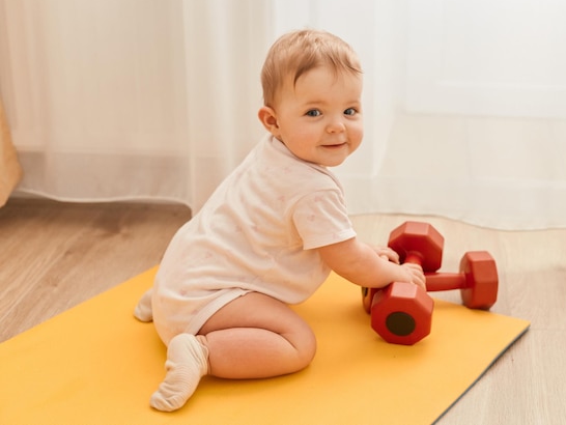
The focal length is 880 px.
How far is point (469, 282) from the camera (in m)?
1.373
